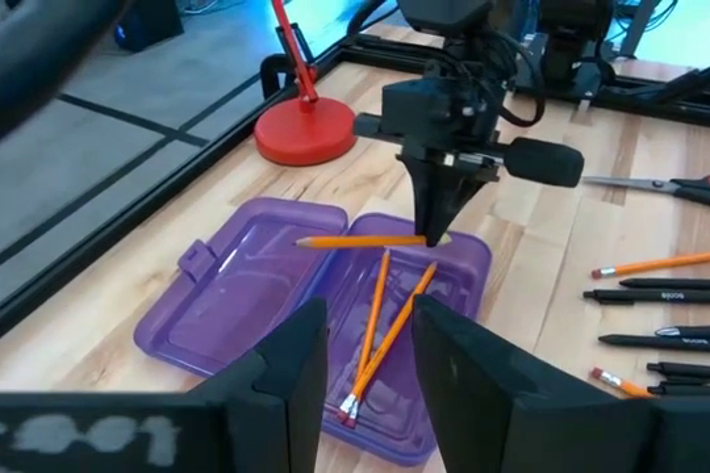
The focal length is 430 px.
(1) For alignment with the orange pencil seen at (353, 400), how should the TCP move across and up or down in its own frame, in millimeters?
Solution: Right 4 millimeters / down 176 millimeters
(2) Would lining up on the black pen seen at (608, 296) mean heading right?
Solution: Yes
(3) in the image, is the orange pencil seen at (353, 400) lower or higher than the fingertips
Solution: Lower
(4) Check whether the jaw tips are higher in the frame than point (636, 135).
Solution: No
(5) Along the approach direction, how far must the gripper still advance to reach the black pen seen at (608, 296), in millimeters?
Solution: 252 millimeters
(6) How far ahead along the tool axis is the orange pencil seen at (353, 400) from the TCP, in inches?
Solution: 6.9 inches
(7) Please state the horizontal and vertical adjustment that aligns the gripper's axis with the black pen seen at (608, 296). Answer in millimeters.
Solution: Right 241 millimeters / down 125 millimeters
